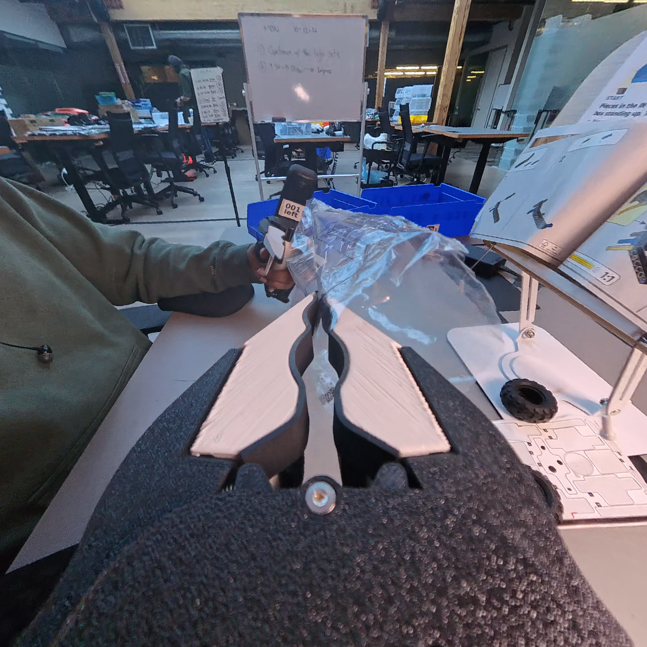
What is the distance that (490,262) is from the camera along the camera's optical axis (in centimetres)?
59.8

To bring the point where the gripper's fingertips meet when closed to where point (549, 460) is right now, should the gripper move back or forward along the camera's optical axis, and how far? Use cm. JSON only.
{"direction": "forward", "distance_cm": 13.3}

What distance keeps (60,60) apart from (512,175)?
811.6 cm

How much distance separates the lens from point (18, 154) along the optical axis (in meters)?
3.245

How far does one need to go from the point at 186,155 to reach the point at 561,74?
5.936 metres

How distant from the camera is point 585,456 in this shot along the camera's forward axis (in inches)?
11.25

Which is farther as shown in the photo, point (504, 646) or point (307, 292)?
point (307, 292)

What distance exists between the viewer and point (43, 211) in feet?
1.291

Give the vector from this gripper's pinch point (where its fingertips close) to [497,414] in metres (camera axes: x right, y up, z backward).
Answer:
(0.214, -0.127, -0.181)

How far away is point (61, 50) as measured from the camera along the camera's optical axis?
192.58 inches

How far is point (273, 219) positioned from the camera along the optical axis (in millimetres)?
413

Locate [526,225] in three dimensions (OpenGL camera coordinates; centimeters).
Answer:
(21.9, 10.6, -29.3)

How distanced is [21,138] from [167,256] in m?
3.510

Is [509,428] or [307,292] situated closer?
[307,292]

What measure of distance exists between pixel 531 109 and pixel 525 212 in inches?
251.05

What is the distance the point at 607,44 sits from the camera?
3.398 metres

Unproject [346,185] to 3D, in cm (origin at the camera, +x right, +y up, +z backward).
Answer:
(36.3, 220.9, -433.5)

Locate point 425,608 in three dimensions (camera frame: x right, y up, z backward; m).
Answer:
(0.015, -0.041, -0.039)

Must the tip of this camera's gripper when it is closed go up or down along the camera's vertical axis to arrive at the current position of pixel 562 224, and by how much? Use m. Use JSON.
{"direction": "up", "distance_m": 0.081}

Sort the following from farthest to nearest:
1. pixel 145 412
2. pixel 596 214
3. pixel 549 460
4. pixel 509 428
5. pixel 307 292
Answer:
pixel 145 412 > pixel 509 428 > pixel 549 460 > pixel 596 214 > pixel 307 292

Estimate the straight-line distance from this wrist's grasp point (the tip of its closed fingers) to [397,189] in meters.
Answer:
0.852

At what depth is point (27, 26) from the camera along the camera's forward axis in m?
4.519

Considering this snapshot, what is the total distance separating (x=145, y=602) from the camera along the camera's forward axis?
0.040m

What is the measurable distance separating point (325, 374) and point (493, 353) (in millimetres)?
259

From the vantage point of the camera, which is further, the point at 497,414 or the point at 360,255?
the point at 497,414

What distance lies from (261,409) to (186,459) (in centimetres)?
2.0

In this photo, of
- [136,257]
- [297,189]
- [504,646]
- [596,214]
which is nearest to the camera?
[504,646]
